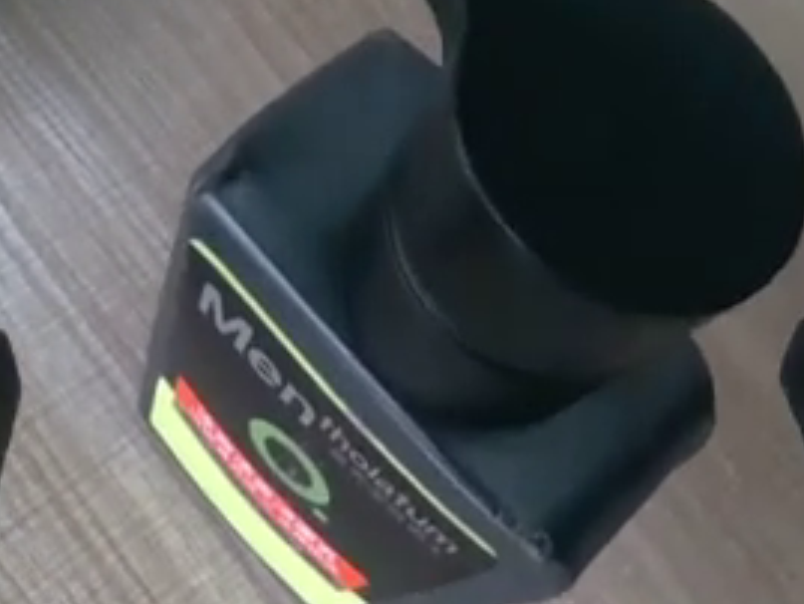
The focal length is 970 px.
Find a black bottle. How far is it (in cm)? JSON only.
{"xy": [479, 228], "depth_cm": 7.8}
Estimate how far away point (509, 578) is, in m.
0.118
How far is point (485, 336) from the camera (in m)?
0.090
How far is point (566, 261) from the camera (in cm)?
7.6
